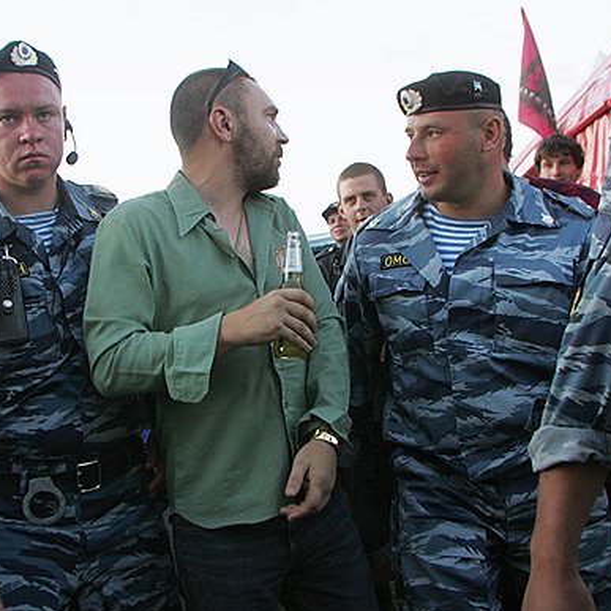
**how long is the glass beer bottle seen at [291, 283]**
25 cm

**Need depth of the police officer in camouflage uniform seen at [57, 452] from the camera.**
228 cm

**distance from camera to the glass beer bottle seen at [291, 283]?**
224 cm

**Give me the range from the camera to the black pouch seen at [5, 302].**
231 cm

